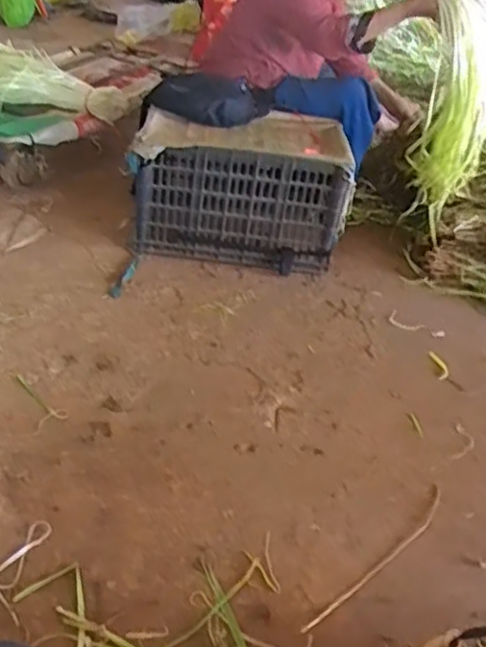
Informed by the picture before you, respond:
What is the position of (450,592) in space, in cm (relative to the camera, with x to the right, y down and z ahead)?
(30.8, 40.0, 99.2)

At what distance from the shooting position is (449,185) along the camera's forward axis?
175.2 centimetres

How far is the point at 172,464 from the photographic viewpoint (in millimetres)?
1109

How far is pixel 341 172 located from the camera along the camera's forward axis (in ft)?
4.99

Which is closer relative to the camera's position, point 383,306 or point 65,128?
point 383,306

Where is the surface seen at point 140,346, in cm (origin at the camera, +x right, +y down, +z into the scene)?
(-21.2, 4.7, 134.6)

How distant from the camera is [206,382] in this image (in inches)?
50.49

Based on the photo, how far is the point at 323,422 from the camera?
124.1 centimetres

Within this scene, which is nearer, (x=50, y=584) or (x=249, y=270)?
(x=50, y=584)

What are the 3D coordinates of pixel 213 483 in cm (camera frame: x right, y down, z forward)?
(-4.9, 26.4, 108.2)

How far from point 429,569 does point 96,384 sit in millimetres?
661

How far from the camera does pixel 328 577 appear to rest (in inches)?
37.94

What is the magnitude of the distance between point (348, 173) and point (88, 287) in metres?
0.65

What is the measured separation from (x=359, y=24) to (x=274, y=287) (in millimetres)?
700

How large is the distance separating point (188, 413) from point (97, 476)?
212 mm

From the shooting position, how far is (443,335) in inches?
60.26

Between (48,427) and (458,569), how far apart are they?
70.4cm

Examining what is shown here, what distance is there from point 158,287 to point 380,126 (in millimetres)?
1091

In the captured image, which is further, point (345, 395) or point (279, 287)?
point (279, 287)

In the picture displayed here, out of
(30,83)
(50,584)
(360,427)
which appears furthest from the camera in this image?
(30,83)

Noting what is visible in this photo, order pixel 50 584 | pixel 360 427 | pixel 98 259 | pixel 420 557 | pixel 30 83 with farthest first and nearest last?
pixel 30 83, pixel 98 259, pixel 360 427, pixel 420 557, pixel 50 584

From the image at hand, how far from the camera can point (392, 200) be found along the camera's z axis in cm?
209.7

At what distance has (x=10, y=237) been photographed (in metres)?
1.64
